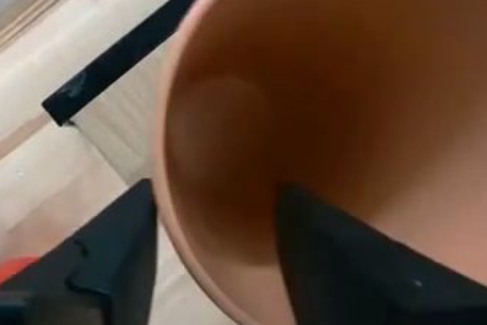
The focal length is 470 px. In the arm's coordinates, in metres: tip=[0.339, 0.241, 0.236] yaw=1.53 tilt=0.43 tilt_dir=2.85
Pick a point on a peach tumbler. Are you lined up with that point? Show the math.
Peach tumbler: pixel (368, 74)
Where the gripper would land: (192, 186)
Offset right in the image ≈ 0.044 m
Offset up in the image ≈ 0.033 m
Image right, in the arm's axes = (cos(yaw), sin(yaw)) = (cos(1.53), sin(1.53)) = (0.041, 0.999)
Image up, in the arm's axes = (-sin(yaw), cos(yaw)) = (-0.999, 0.041)
Move = offset right × image right + offset up × image up = 0.044 × (0.041, 0.999) + 0.033 × (-0.999, 0.041) = (-0.031, 0.045) m
Target = tip + move = (0.339, 0.241) + (-0.031, 0.045) = (0.308, 0.286) m
Distance to move = √((-0.031)² + 0.045²) = 0.055 m
Lined up (within 0.02 m)? 0.055 ≥ 0.02, so no
